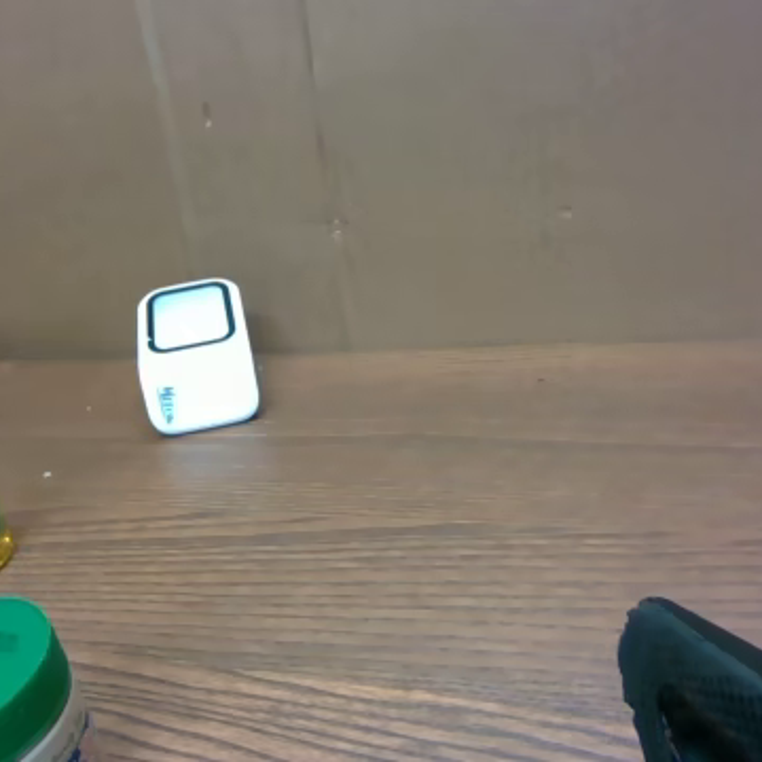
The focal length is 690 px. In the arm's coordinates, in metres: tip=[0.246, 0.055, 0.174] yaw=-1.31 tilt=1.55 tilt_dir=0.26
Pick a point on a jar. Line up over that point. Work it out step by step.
Jar: pixel (3, 678)
Where the gripper would land: below the image
Offset right in the image ≈ -0.117 m
Offset up in the image ≈ 0.095 m
Image right, in the arm's axes = (cos(yaw), sin(yaw)) = (cos(-1.31), sin(-1.31)) = (0.258, -0.966)
Image up, in the arm's axes = (-sin(yaw), cos(yaw)) = (0.966, 0.258)
Move = offset right · image right + offset up · image up = -0.117 · (0.258, -0.966) + 0.095 · (0.966, 0.258) = (0.062, 0.138) m
Target = tip + move = (0.246, 0.055) + (0.062, 0.138) = (0.308, 0.193) m
Length of the move = √(0.062² + 0.138²) = 0.151 m
Lined up to begin with (within 0.02 m)? 0.151 ≥ 0.02, so no
